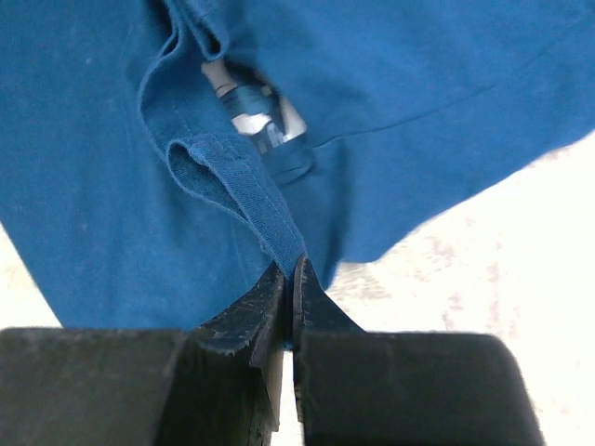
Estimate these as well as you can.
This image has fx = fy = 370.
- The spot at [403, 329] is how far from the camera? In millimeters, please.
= 247
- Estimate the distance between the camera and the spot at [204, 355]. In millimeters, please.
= 39
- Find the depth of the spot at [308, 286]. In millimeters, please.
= 108
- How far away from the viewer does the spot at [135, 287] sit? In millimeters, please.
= 212
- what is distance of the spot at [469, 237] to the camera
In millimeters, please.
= 245
